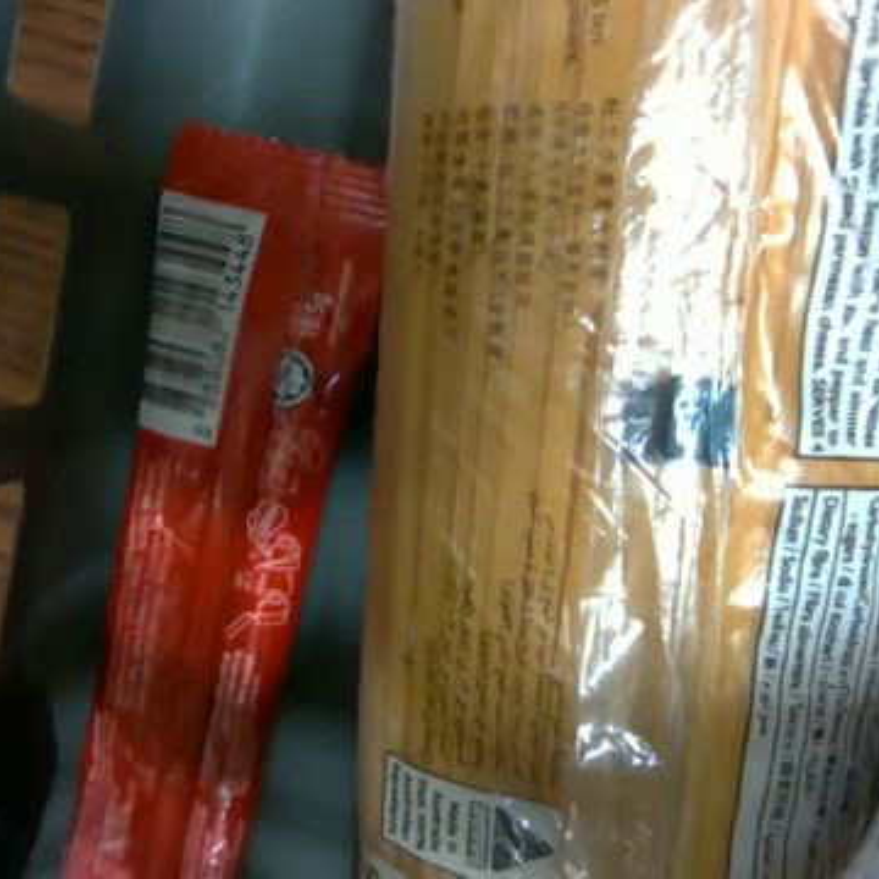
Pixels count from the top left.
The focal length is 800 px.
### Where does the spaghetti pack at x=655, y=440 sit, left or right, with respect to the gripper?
right

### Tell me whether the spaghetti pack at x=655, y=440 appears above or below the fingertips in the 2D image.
above

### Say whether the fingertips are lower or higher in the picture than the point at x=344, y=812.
higher

